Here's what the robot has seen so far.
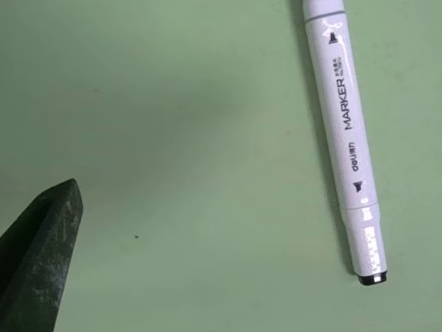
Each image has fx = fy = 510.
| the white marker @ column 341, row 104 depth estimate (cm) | 21.2 |
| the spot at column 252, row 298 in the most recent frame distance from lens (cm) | 23.2 |
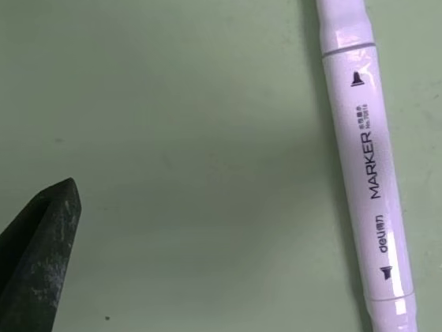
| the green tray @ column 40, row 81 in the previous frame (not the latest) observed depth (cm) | 21.8 |
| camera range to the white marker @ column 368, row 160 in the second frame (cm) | 15.8 |
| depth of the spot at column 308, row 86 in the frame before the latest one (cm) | 22.7 |
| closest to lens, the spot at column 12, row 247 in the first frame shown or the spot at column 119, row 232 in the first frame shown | spot at column 12, row 247 in the first frame shown |
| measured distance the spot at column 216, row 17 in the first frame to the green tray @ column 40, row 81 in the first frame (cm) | 7.9 |
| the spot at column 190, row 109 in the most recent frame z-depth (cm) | 17.5 |
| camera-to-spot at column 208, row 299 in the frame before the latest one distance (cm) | 23.1 |
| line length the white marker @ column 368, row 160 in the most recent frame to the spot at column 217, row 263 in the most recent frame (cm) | 6.3 |
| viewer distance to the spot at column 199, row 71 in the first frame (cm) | 22.3 |
